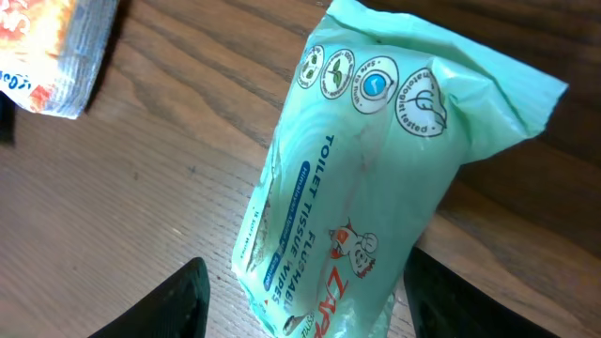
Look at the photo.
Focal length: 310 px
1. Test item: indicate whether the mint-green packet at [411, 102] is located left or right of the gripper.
The mint-green packet at [411, 102]? right.
